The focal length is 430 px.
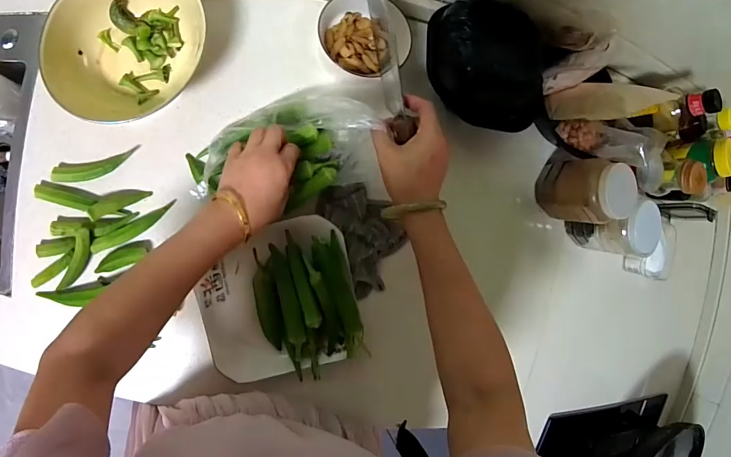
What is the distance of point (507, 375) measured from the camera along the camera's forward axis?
1.178 ft

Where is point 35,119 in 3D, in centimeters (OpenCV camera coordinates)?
(-43.4, -14.4, 43.1)

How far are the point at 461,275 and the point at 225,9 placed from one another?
17.08 inches

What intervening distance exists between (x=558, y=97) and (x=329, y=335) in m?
0.46

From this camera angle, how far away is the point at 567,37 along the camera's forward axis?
498 mm

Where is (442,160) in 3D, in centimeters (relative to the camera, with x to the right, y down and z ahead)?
(7.6, -6.4, 40.6)

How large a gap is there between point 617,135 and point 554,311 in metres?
0.30

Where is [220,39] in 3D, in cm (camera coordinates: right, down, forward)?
(-18.0, -24.5, 49.1)

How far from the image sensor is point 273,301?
1.645 feet

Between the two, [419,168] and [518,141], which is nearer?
[419,168]

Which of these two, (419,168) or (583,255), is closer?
(419,168)

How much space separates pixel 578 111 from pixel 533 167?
0.428 ft

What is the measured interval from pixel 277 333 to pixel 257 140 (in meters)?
0.24

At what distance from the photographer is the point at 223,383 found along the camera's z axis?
19.07 inches

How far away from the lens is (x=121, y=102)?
0.44m

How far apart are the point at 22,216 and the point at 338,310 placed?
1.435ft

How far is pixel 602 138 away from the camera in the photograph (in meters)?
0.58

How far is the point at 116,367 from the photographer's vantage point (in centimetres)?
28.2

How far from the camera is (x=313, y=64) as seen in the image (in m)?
0.52

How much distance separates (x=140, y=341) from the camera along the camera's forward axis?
314 mm
